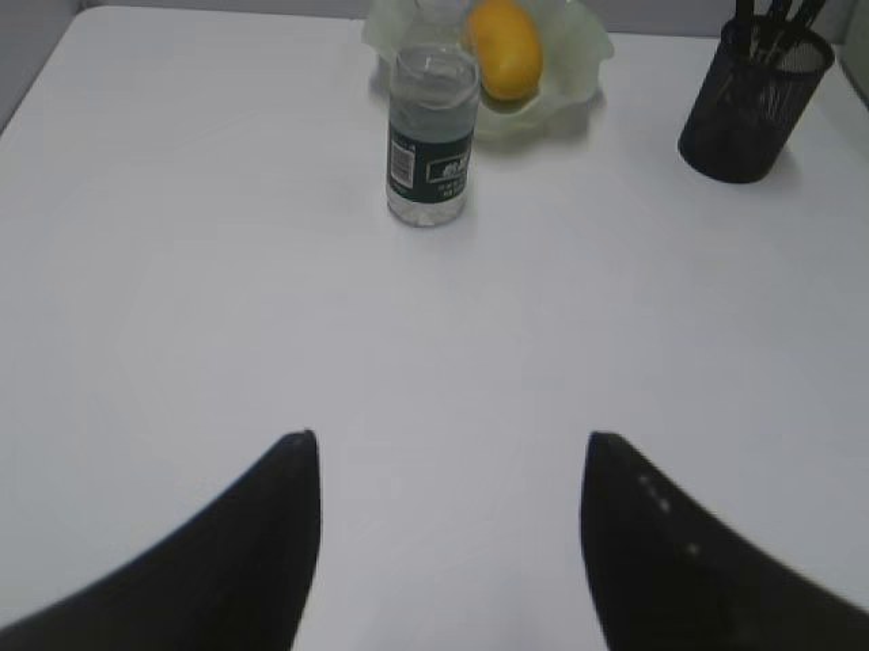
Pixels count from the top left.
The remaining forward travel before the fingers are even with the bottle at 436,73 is 12.6 in.
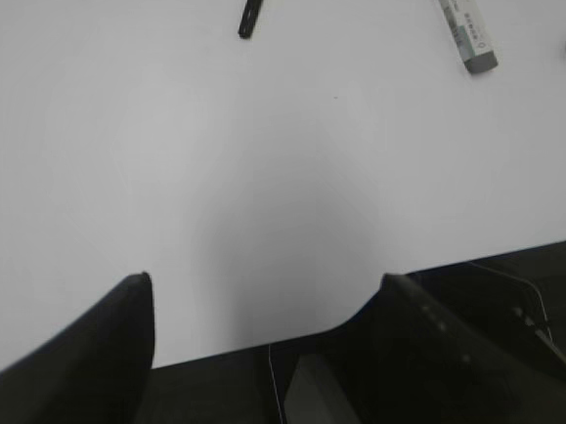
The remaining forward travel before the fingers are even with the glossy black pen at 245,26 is 8.3 in.
